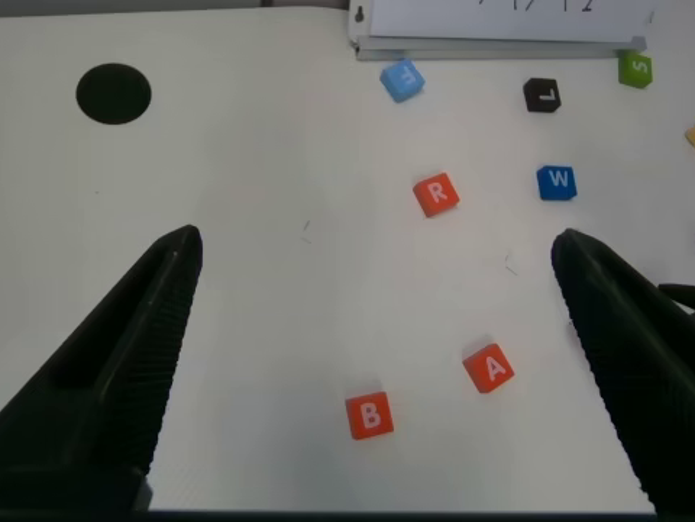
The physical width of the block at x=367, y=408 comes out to 3.0 cm.
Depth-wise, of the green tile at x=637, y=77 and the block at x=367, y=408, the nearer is the block.
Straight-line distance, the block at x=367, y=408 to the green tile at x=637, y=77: 45.4 cm.
